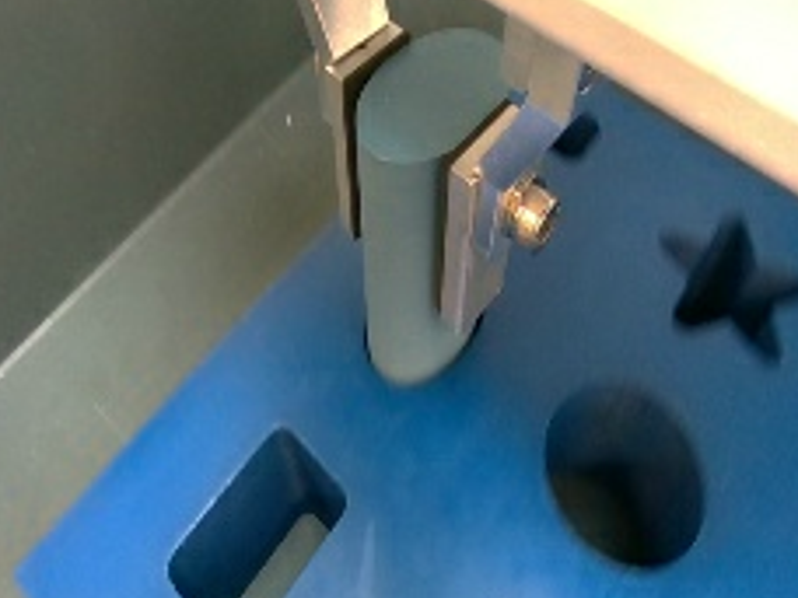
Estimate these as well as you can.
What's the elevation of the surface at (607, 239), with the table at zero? 47 mm
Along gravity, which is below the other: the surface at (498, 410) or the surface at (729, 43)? the surface at (498, 410)
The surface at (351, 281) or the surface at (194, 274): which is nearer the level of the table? the surface at (194, 274)
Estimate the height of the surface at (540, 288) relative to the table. 47 mm
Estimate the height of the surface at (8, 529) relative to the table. 0 mm
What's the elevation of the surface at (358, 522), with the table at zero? 48 mm
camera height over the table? 185 mm
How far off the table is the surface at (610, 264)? 47 mm
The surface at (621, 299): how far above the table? 47 mm
